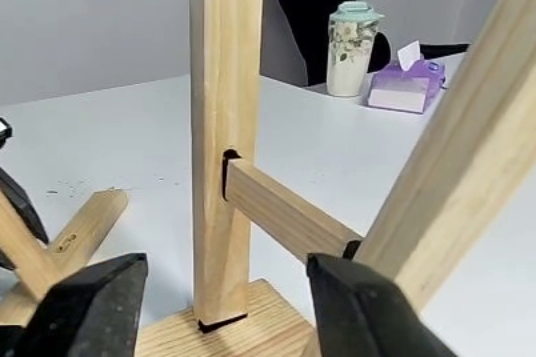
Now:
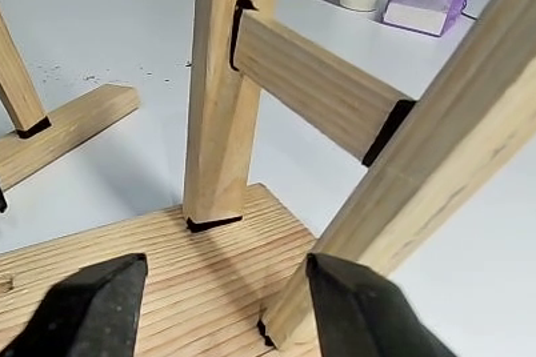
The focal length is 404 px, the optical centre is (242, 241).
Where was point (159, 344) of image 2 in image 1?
out of view
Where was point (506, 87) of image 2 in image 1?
[412, 248]
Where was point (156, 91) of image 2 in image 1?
[168, 195]
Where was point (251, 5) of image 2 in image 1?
[235, 155]
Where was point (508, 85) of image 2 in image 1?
[413, 247]
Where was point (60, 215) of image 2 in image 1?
hidden
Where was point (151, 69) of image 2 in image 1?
[163, 175]
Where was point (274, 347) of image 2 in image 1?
out of view
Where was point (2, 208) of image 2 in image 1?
hidden
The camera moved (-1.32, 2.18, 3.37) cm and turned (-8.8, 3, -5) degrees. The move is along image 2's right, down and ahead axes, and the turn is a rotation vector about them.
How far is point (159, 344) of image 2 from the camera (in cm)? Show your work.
In image 1: out of view, so can't triangulate
Depth ≈ 17.6 cm
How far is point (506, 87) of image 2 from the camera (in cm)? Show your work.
In image 1: (412, 248)
Lens distortion: small
With the camera's turn undone = (412, 248) rotated by (8.8, -3, 5) degrees = (390, 200)
Disparity in x = 390 - 506 = -116 px
Pixels from centre = 390 - 242 = 148 px
Depth = (focal length * move right - pixels from centre * move ahead) / disparity = (404 * (-1.32) - 148 * 3.37) / (-116) = (-533.28 - 498.76) / (-116) = -1032.04 / (-116) = 8.9 cm
